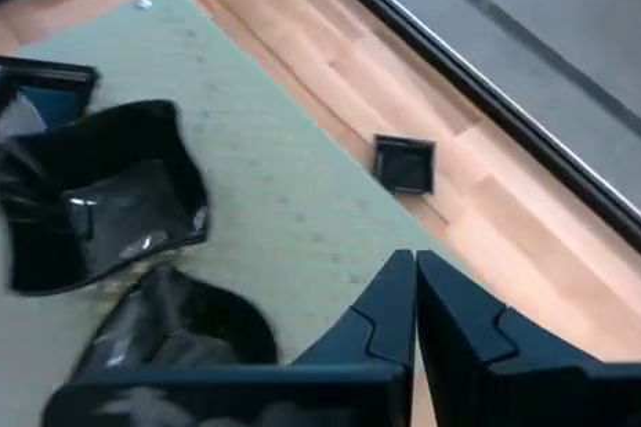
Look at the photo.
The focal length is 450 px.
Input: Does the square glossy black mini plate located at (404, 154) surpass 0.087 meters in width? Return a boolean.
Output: False
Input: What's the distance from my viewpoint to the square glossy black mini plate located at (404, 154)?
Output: 0.454 meters.
